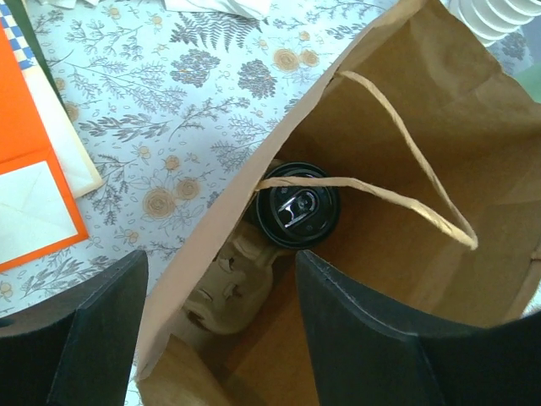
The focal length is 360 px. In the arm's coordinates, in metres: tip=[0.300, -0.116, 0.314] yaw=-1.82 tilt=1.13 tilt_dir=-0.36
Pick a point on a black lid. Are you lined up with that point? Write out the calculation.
Black lid: pixel (297, 211)
Going straight down, the gripper lands at: (164, 281)
Offset right in the picture ≈ 0.114 m
Offset up in the picture ≈ 0.063 m
Picture right, in the arm's axes = (cos(yaw), sin(yaw)) = (cos(-1.82), sin(-1.82)) = (-0.247, -0.969)
Picture up, in the arm's axes = (-sin(yaw), cos(yaw)) = (0.969, -0.247)
Move = offset right * picture right + offset up * picture up = 0.114 * (-0.247, -0.969) + 0.063 * (0.969, -0.247) = (0.033, -0.126) m
New position = tip + move = (0.300, -0.116) + (0.033, -0.126) = (0.333, -0.242) m
Distance to move = sqrt(0.033^2 + (-0.126)^2) = 0.130 m
Lined up (within 0.02 m)? 0.130 >= 0.02, so no
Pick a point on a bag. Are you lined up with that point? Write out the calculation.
Bag: pixel (491, 137)
Going straight down, the gripper lands at: (164, 281)
Offset right in the picture ≈ 0.194 m
Offset up in the picture ≈ 0.088 m
Picture right, in the arm's axes = (cos(yaw), sin(yaw)) = (cos(-1.82), sin(-1.82)) = (-0.247, -0.969)
Picture up, in the arm's axes = (-sin(yaw), cos(yaw)) = (0.969, -0.247)
Move = offset right * picture right + offset up * picture up = 0.194 * (-0.247, -0.969) + 0.088 * (0.969, -0.247) = (0.037, -0.210) m
New position = tip + move = (0.300, -0.116) + (0.037, -0.210) = (0.337, -0.326) m
Distance to move = sqrt(0.037^2 + (-0.210)^2) = 0.213 m
Lined up (within 0.02 m)? 0.213 >= 0.02, so no
